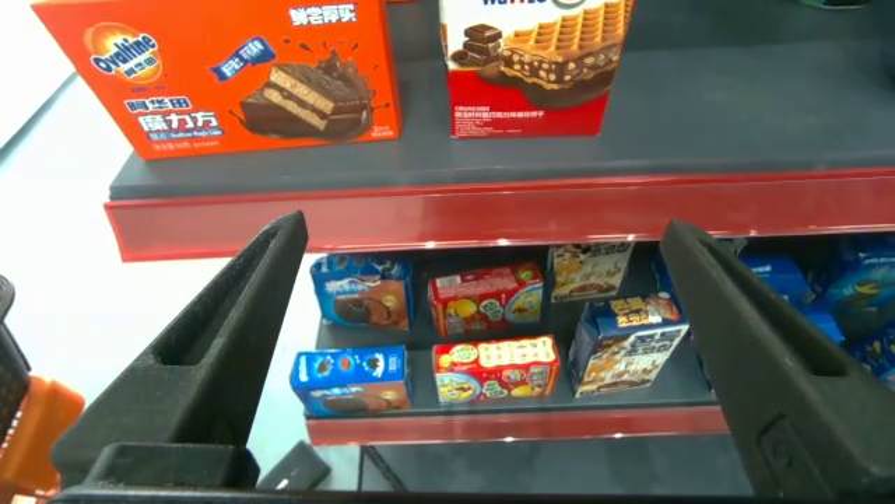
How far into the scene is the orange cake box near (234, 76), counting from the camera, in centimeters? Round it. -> approx. 26 centimeters
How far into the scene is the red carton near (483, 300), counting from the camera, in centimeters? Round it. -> approx. 61 centimeters
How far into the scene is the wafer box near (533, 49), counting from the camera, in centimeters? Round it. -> approx. 25 centimeters
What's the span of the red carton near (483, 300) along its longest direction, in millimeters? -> approx. 147 millimeters
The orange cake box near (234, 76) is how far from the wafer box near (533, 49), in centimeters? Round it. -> approx. 16 centimeters
